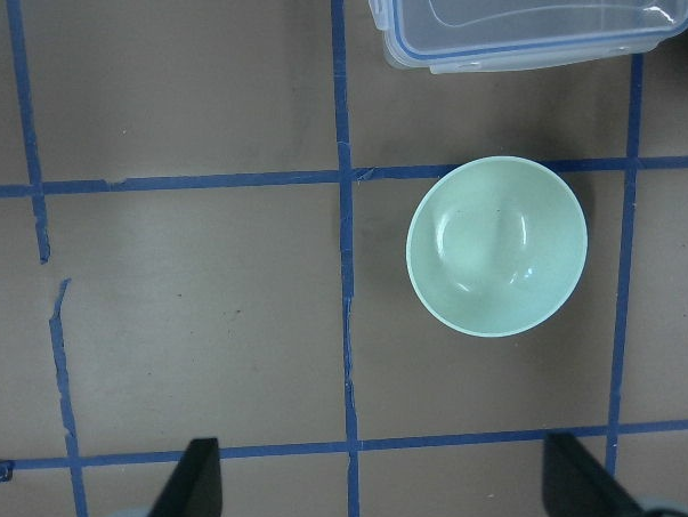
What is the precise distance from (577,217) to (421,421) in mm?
223

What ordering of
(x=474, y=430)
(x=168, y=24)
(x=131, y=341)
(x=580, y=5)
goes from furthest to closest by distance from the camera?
(x=474, y=430)
(x=131, y=341)
(x=168, y=24)
(x=580, y=5)

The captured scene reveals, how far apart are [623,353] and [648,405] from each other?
59mm

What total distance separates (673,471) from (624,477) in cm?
4.8

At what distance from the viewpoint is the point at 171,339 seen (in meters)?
0.453

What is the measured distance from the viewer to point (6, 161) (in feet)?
1.366

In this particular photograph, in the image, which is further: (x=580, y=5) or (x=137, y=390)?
(x=137, y=390)

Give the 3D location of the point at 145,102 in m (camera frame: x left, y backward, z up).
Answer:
(0.155, -0.413, 0.122)

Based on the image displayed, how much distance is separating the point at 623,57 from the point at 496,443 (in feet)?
1.140

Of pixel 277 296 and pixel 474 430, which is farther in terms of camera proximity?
pixel 474 430

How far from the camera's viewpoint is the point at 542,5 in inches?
13.48

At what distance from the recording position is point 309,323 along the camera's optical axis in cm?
45.7

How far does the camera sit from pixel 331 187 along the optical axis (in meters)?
0.435

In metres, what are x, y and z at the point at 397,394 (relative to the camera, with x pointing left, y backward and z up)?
(-0.048, -0.474, -0.121)

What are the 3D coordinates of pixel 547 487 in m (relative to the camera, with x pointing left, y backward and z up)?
(-0.055, -0.144, -0.062)

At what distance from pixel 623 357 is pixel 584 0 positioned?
1.001 feet

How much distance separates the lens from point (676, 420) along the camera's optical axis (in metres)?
0.494

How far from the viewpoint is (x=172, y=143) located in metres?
0.421

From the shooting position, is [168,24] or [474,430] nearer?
[168,24]

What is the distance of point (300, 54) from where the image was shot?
412 millimetres

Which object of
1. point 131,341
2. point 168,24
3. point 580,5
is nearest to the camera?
point 580,5

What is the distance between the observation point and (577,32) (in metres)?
0.346

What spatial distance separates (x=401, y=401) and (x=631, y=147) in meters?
0.291
